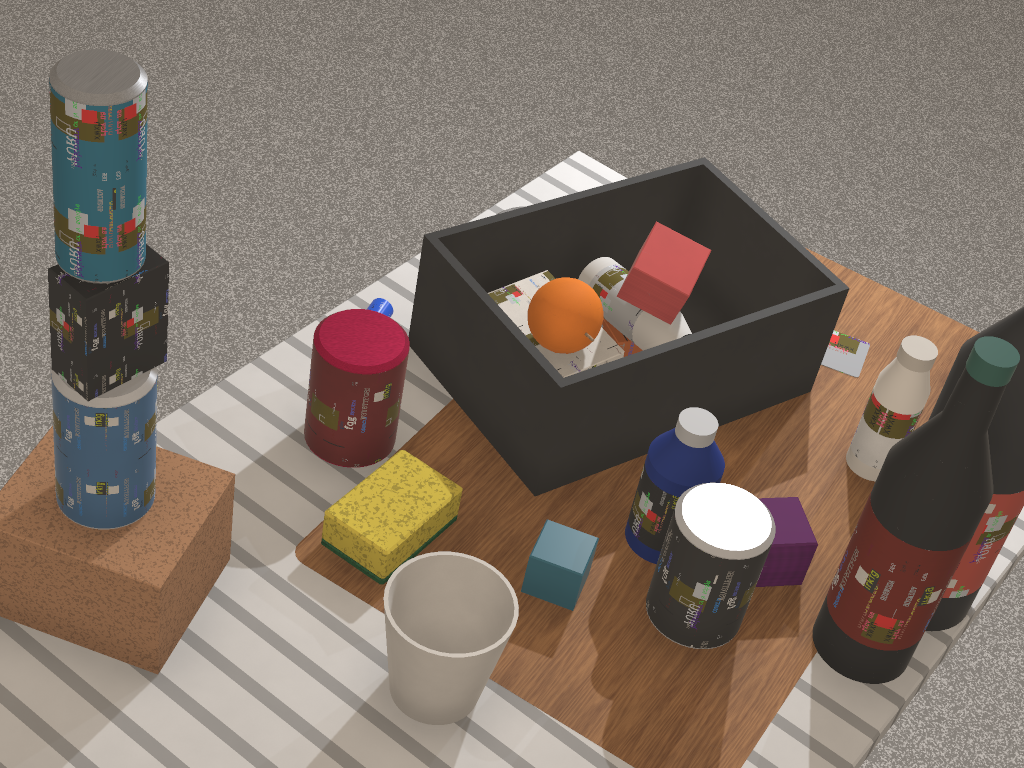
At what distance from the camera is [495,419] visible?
53.78 inches

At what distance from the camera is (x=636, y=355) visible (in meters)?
1.309

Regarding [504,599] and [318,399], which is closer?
[504,599]

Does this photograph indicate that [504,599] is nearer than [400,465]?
Yes

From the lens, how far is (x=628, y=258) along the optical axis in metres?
1.547

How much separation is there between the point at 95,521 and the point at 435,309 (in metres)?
0.382

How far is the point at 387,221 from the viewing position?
121.76 inches

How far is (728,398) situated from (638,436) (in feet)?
0.312

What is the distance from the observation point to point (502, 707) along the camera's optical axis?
1.191 m

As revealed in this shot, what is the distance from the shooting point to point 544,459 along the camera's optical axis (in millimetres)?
1320

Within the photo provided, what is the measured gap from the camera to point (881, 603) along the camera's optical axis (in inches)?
47.32

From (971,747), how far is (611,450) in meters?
1.273

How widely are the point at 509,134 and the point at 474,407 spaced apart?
6.691 feet

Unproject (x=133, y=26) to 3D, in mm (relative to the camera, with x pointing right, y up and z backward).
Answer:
(-773, 730, -3439)

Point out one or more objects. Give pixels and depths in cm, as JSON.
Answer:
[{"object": "can", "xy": [105, 452], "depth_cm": 107.8}, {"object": "box", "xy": [118, 569], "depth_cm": 110.9}]

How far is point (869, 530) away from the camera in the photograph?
46.64 inches

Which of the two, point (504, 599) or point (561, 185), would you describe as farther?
point (561, 185)

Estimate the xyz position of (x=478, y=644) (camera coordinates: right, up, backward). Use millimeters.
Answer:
(-24, -184, -1191)
